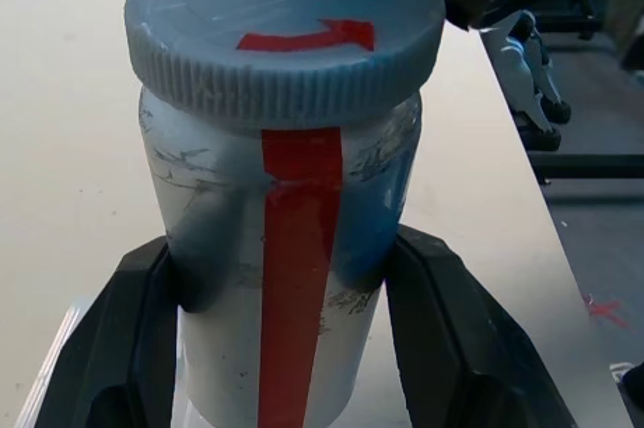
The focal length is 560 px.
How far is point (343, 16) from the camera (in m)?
0.080
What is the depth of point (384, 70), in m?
0.074
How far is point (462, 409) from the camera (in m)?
0.081
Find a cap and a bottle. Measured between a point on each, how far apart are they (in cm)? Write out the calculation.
Cap: at (256, 31), depth ≈ 7.8 cm
Bottle: at (284, 52), depth ≈ 7.4 cm
Gap in the image plane ≈ 0.6 cm
Depth gap = 7.8 - 7.4 = 0.4 cm
Total distance = sqrt(gap in the image plane^2 + depth gap^2) = sqrt(0.6^2 + 0.4^2) = 0.7 cm
